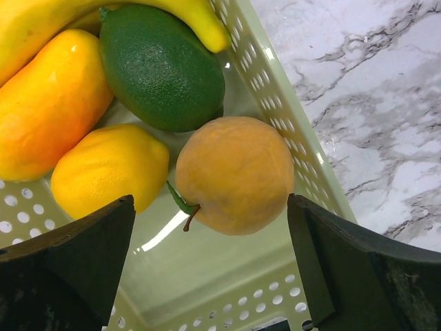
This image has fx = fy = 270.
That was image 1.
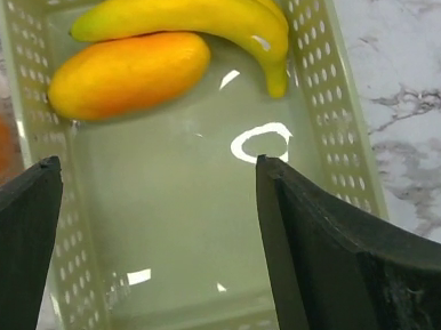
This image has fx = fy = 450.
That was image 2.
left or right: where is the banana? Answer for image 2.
left
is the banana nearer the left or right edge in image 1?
left
